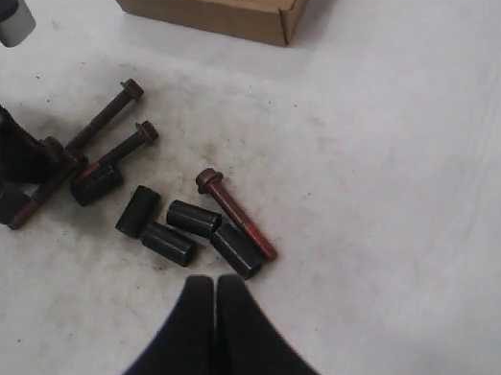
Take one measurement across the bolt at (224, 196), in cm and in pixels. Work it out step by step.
True size ≈ 6.1 cm
Opposite edges: (200, 173), (266, 238)
Apparent size = sqrt((266 - 200)^2 + (238 - 173)^2) = 93 px
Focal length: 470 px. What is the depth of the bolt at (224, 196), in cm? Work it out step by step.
Depth = focal length * true size / apparent size = 470 * 6.1 / 93 = 30.8 cm
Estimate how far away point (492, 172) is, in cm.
28.9
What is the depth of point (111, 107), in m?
0.36
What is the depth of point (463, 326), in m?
0.26
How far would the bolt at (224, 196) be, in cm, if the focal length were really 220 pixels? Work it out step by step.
Depth = focal length * true size / apparent size = 220 * 6.1 / 93 = 14.4 cm
